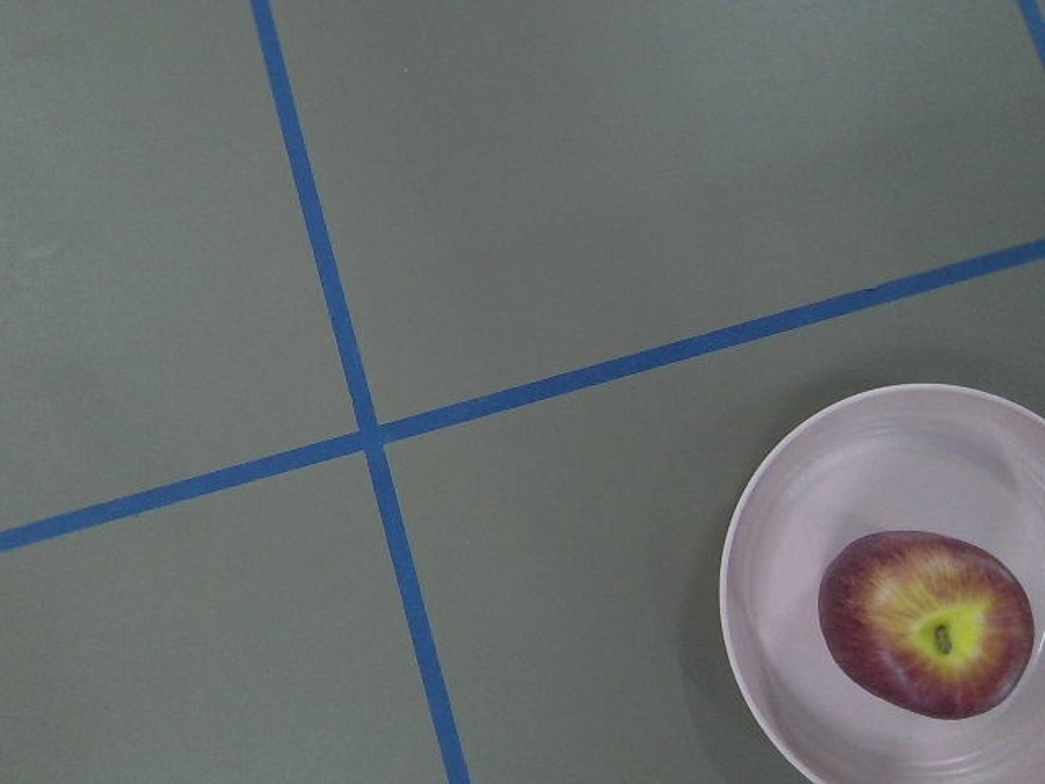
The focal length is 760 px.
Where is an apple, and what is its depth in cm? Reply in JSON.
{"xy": [926, 621], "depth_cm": 31.7}
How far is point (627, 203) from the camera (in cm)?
40.3
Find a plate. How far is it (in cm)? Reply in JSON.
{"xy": [938, 458], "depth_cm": 37.9}
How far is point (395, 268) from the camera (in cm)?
40.2
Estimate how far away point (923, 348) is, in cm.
39.1
